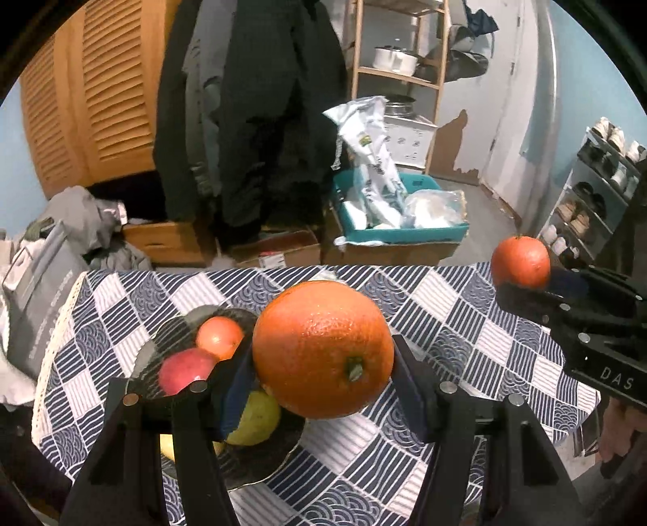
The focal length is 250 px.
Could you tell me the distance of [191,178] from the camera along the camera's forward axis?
1.722ft

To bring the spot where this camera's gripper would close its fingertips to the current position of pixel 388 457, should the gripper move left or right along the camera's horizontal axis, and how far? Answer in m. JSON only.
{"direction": "right", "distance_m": 0.079}

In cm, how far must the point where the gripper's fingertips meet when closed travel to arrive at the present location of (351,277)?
27.8

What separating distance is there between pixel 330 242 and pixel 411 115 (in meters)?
0.569

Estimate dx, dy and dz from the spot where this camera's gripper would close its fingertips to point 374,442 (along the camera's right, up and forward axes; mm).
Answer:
(61, -160, 101)

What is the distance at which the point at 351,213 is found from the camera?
0.626m

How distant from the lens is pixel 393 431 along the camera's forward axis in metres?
0.251

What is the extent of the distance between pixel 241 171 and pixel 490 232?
139.5 centimetres

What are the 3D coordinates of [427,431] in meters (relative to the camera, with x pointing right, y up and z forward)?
(0.033, -0.049, 0.060)

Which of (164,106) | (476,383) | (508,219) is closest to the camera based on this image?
(476,383)

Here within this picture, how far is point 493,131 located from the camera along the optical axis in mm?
1296

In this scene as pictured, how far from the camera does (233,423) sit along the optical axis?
69mm

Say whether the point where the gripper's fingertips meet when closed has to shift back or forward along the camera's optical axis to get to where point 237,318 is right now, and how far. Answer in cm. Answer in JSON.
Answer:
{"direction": "forward", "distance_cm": 18.6}

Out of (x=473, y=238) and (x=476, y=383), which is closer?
(x=476, y=383)

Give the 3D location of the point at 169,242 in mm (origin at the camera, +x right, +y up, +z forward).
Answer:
(-546, 107, 766)

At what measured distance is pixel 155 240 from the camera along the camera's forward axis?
75.3 centimetres

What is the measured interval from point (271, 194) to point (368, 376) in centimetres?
64.2

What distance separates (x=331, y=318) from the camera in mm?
89

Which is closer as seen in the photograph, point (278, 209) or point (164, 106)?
point (164, 106)

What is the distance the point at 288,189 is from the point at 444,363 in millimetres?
556

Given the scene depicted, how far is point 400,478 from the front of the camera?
8.05 inches

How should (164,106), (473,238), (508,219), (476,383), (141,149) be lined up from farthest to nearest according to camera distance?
(508,219) → (473,238) → (141,149) → (164,106) → (476,383)

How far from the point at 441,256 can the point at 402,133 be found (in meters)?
0.402

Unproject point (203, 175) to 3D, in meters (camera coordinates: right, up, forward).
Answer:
(-0.288, 0.236, 0.521)

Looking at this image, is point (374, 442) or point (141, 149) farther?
point (141, 149)

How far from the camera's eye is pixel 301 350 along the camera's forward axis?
3.29 inches

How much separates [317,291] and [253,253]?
73.5 centimetres
